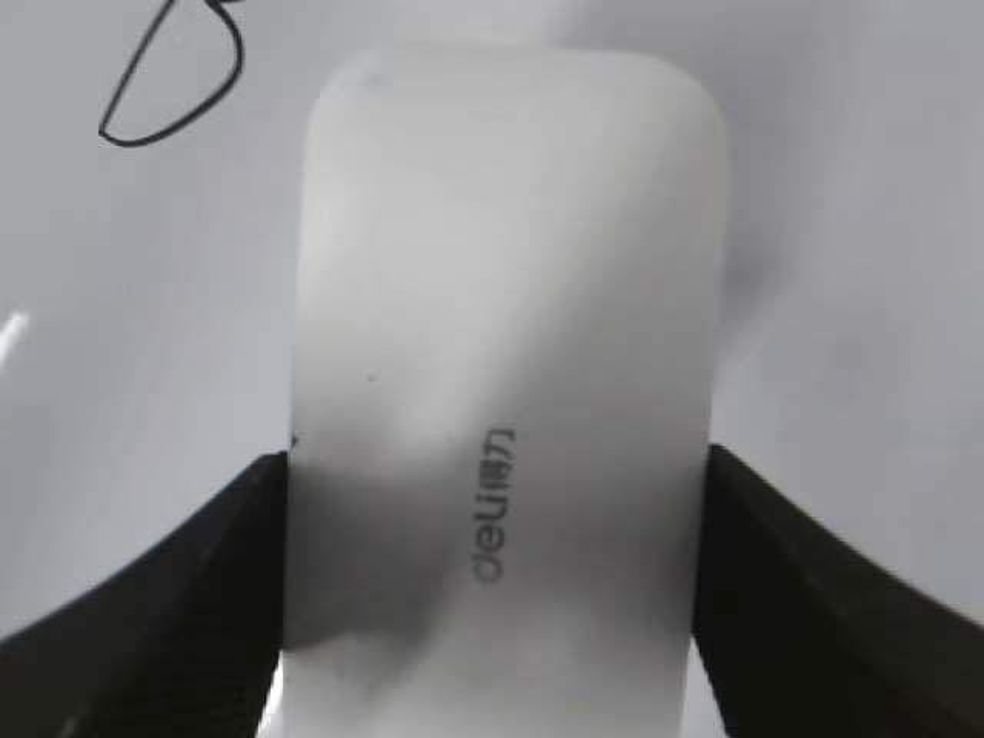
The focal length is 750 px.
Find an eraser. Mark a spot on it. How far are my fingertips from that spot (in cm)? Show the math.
Where the fingertips would meet: at (488, 499), depth ≈ 12.1 cm
Eraser: at (508, 354), depth ≈ 10.4 cm
Forward = object depth - fingertip depth = 10.4 - 12.1 = -1.7 cm
Right of the fingertips ≈ 0.3 cm
Down from the fingertips ≈ -2.4 cm
Total distance = √(forward² + right² + down²) = √((-1.7)² + 0.3² + (-2.4)²) = 3.0 cm
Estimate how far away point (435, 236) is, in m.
0.10
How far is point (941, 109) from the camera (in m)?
0.26
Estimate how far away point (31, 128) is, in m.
0.27
